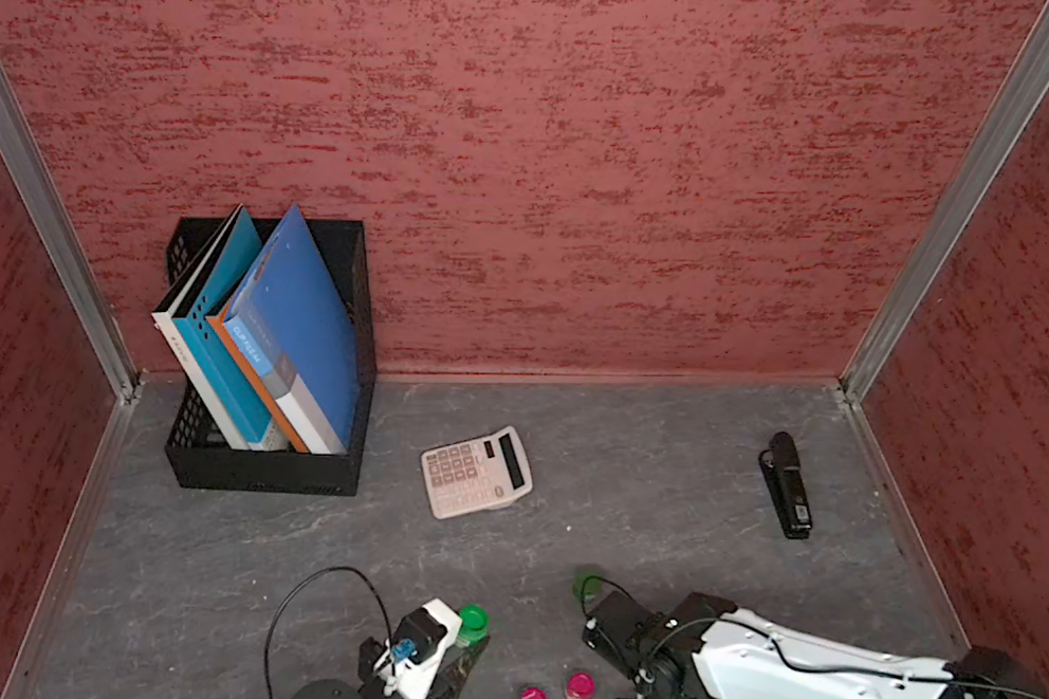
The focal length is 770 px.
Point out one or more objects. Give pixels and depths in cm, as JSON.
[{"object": "orange spine book", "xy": [256, 379], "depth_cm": 93.2}, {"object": "black stapler", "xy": [778, 463], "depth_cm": 109.7}, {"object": "black mesh file holder", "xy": [199, 447], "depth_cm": 114.6}, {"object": "pink calculator", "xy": [491, 471], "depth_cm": 108.7}, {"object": "blue book", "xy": [295, 331], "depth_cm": 104.6}, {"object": "teal book", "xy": [184, 311], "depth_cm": 86.9}]
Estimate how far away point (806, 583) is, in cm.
101.0
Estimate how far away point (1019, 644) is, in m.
0.91
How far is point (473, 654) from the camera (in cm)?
68.9
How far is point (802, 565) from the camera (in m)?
1.02
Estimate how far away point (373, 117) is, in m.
0.93
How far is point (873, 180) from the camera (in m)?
0.99
